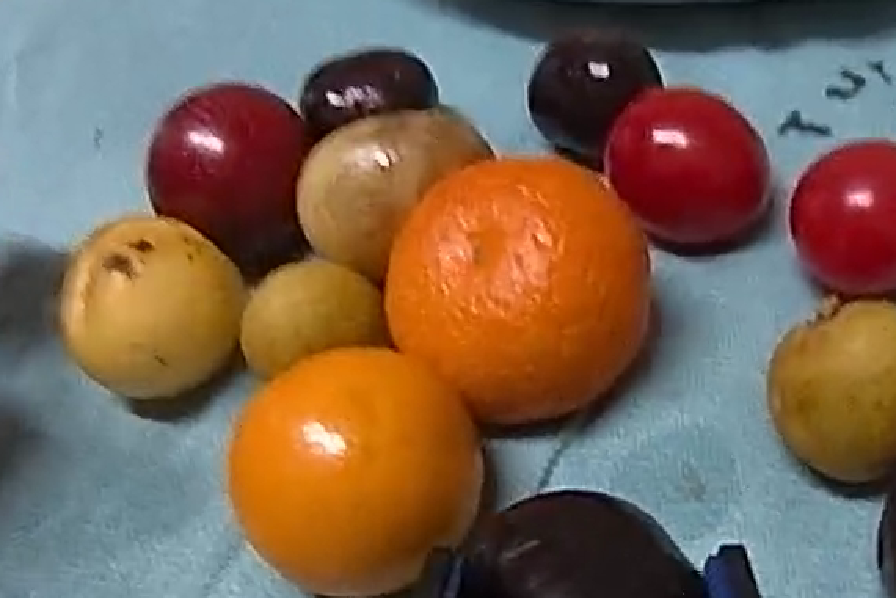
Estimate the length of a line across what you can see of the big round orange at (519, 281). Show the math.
Actual span ≈ 4.4 cm
Edge pixels: (424, 199), (625, 372)
Apparent span = √((625 - 424)² + (372 - 199)²) = 265 px
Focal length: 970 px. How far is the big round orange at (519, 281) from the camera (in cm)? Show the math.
Distance = focal length × actual span / apparent span = 970 × 4.4 / 265 = 16.1 cm
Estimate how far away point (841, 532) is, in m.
0.139
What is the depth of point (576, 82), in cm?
20.1
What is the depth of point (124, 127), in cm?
26.4
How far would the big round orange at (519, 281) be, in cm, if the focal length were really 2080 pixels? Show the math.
Distance = focal length × actual span / apparent span = 2080 × 4.4 / 265 = 34.5 cm
